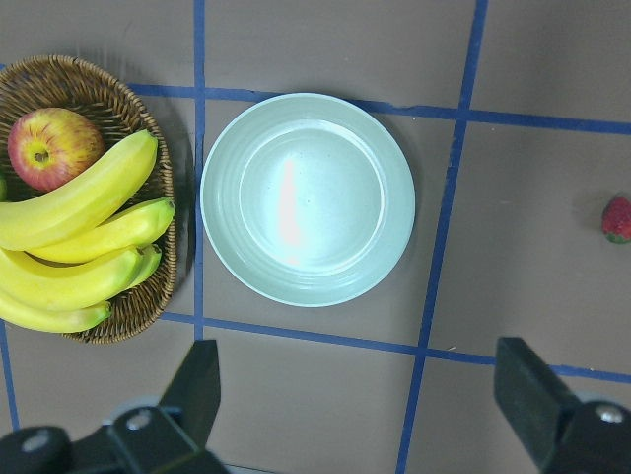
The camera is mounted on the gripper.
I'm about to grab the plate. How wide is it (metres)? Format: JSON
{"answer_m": 0.195}
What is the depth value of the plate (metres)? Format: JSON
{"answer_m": 0.431}
